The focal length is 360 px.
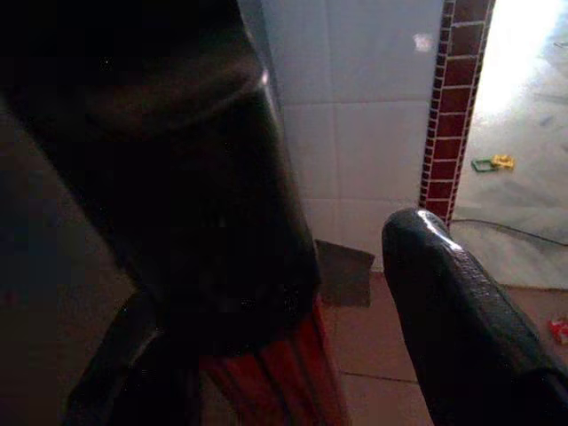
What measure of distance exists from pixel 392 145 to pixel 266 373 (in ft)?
2.315

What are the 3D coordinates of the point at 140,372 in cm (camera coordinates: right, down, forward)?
(-2.6, 2.9, 6.3)

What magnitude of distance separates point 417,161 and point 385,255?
2.252ft

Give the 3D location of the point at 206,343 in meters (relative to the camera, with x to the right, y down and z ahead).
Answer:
(-0.015, 0.025, 0.066)

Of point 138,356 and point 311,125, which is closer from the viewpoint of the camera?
point 138,356

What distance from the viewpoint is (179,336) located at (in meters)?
0.067

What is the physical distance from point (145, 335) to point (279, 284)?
0.093ft

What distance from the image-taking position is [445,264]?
7.1cm

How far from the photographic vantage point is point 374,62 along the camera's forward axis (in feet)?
2.076

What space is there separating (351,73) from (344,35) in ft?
0.217

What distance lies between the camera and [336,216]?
34.81 inches

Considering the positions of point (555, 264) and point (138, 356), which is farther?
point (555, 264)

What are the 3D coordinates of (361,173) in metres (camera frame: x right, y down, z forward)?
(0.161, -0.076, 0.788)

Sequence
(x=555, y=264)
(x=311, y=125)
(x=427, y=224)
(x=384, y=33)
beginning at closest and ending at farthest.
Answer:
(x=427, y=224) < (x=384, y=33) < (x=311, y=125) < (x=555, y=264)

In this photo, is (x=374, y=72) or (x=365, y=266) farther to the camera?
(x=365, y=266)

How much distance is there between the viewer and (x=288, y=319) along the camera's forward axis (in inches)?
2.62

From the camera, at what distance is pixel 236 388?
76 mm

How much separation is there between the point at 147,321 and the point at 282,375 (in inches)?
1.17

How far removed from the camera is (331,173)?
0.808 metres

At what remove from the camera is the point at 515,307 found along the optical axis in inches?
2.41

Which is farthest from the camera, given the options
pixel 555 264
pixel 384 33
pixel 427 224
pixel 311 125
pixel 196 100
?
pixel 555 264

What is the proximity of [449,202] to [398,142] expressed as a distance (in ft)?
0.587

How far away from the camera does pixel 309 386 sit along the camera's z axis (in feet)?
0.263
